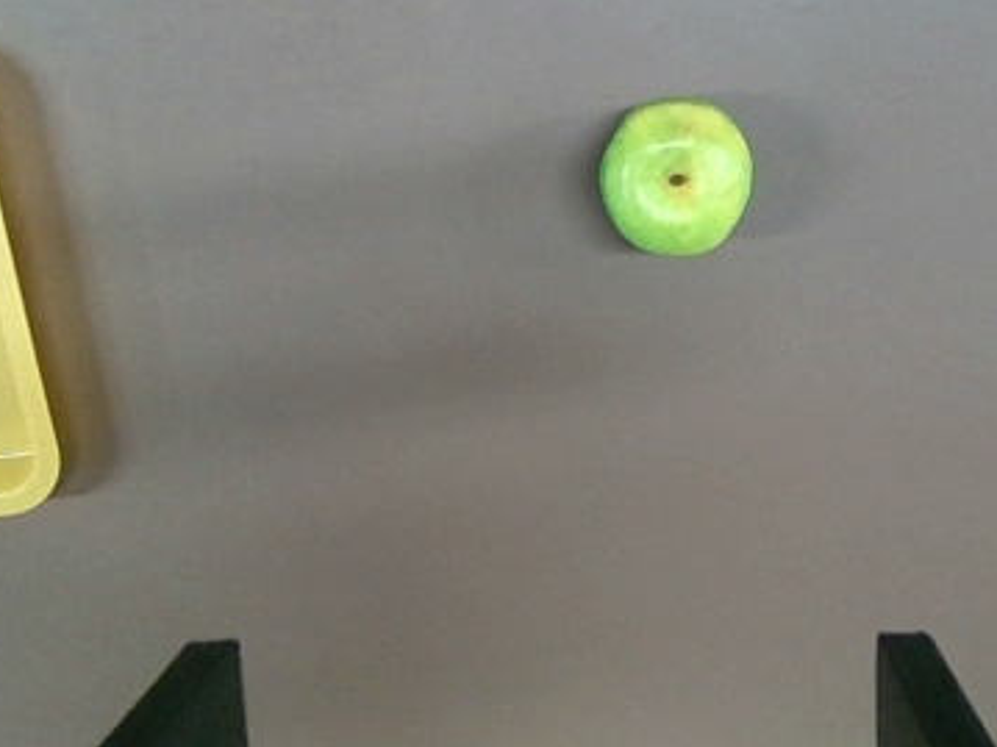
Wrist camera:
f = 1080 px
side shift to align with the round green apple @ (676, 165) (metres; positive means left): -0.036
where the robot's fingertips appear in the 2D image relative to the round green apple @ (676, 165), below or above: below
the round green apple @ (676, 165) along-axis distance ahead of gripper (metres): 0.363
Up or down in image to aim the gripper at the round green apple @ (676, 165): up
